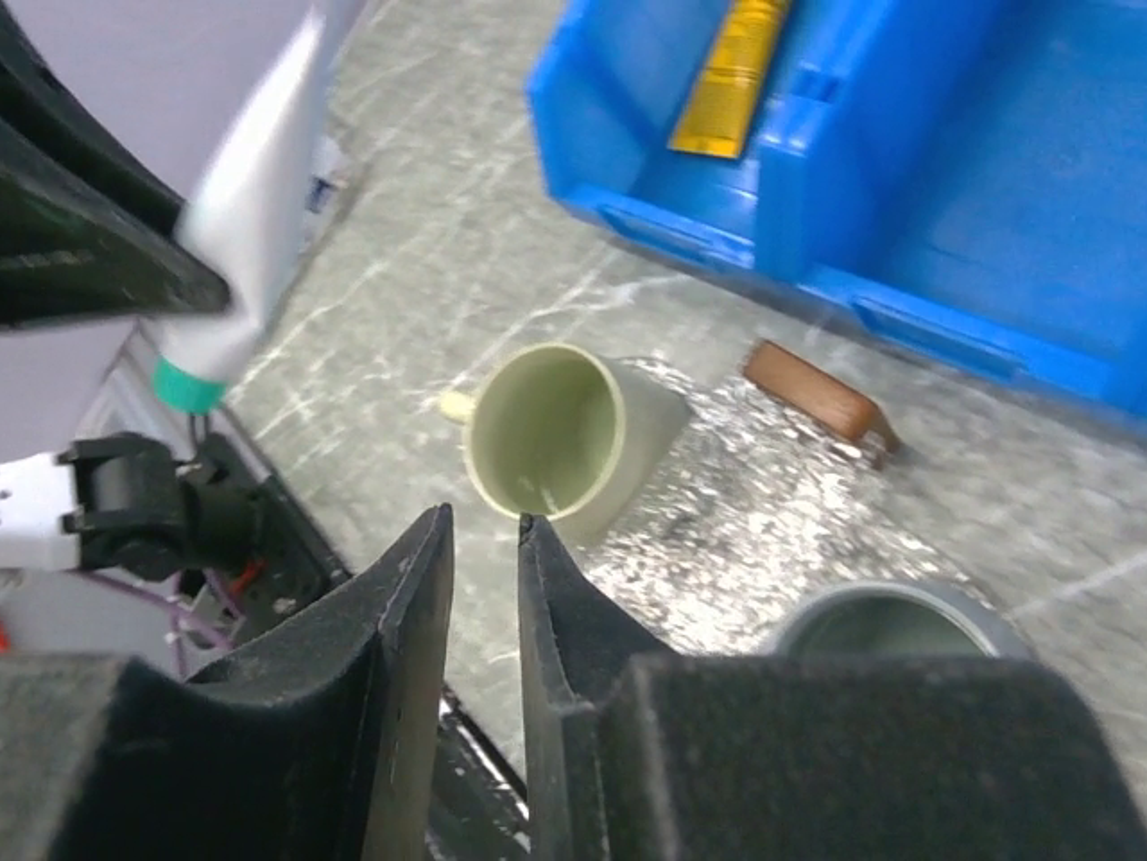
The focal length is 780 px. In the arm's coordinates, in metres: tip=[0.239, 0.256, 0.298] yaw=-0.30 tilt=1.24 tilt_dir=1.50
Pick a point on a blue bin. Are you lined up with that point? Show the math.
Blue bin: pixel (986, 189)
Spot straight below the gripper: (828, 609)
Offset right in the image ≈ 0.098 m
Offset up in the image ≈ 0.197 m
Image right, in the arm's axes = (cos(yaw), sin(yaw)) = (cos(-0.30), sin(-0.30)) = (0.955, -0.296)
Image up, in the arm's axes = (-sin(yaw), cos(yaw)) = (0.296, 0.955)
Move = offset right · image right + offset up · image up = 0.098 · (0.955, -0.296) + 0.197 · (0.296, 0.955) = (0.152, 0.159) m
Goal = tip + move = (0.239, 0.256) + (0.152, 0.159) = (0.391, 0.415) m
Distance to move = √(0.152² + 0.159²) = 0.220 m
Lined up (within 0.02 m)? 0.220 ≥ 0.02, so no
